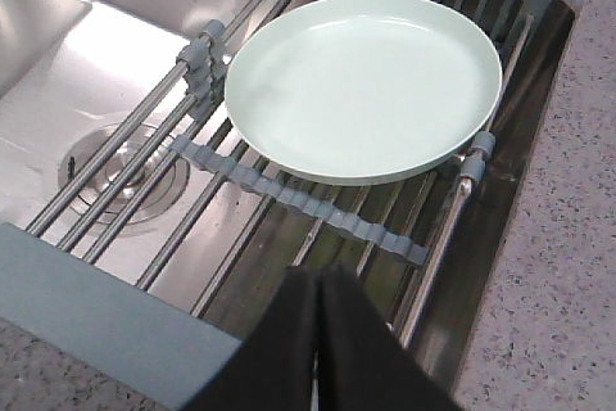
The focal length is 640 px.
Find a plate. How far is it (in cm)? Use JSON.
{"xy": [361, 89], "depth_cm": 43.2}
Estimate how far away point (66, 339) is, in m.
0.252
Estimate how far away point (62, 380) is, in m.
0.249
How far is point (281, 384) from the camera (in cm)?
7.7
